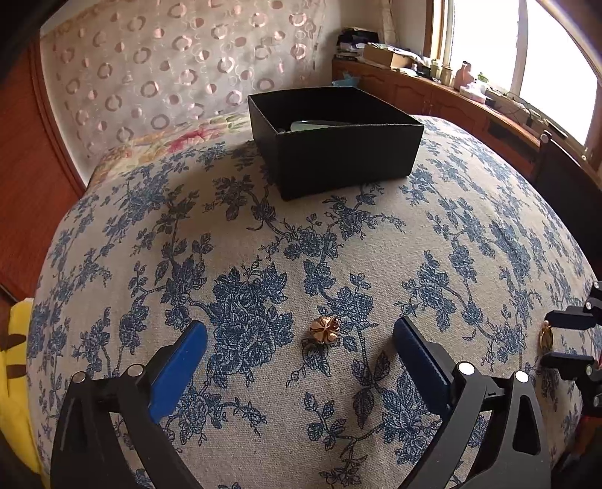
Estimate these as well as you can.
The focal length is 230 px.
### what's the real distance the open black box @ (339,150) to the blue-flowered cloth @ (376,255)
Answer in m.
0.079 m

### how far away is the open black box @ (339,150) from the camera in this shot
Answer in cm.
15.2 cm

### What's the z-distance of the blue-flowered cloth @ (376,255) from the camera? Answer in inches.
5.7 in

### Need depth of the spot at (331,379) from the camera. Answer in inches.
4.0 in

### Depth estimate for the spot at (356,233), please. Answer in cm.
15.5 cm

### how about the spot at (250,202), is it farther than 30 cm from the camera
No

